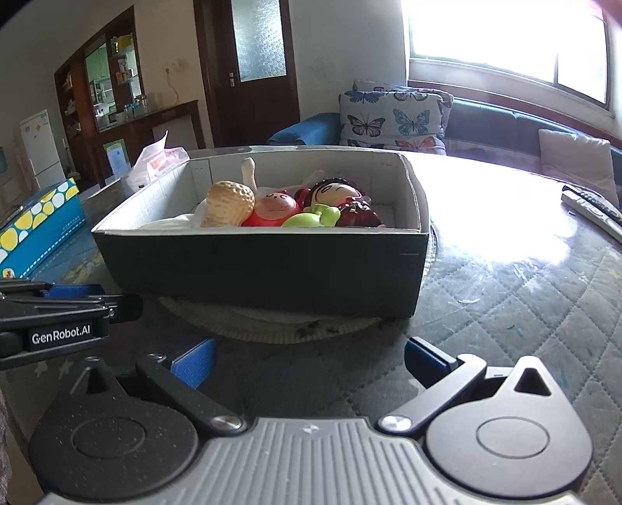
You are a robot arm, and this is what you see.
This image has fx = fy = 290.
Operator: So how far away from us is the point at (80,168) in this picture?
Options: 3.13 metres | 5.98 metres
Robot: 3.13 metres
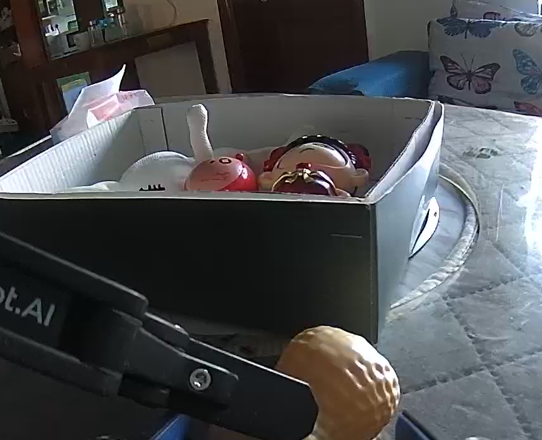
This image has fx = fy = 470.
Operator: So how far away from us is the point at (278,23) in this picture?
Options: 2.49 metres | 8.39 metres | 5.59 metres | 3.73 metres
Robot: 2.49 metres
